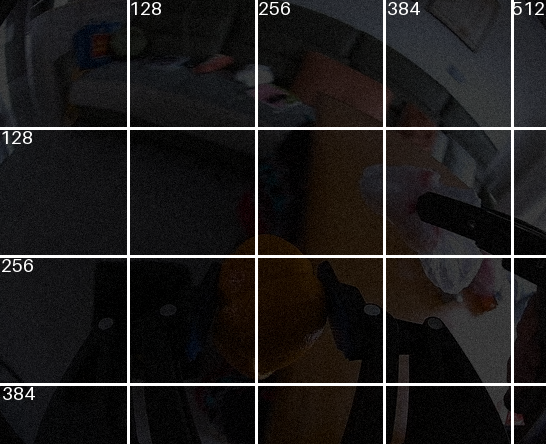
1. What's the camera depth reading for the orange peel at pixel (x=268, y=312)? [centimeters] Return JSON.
{"result_cm": 8.0}
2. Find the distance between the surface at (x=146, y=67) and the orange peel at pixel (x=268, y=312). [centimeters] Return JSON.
{"result_cm": 134.3}
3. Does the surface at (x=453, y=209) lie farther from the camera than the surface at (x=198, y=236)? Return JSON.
{"result": false}
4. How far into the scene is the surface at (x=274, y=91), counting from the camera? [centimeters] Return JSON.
{"result_cm": 98.1}
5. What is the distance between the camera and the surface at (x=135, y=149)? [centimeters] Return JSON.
{"result_cm": 107.6}
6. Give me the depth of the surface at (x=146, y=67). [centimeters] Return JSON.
{"result_cm": 84.0}
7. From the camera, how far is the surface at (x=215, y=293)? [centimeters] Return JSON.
{"result_cm": 9.6}
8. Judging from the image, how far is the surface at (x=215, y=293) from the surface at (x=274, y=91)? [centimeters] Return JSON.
{"result_cm": 112.5}
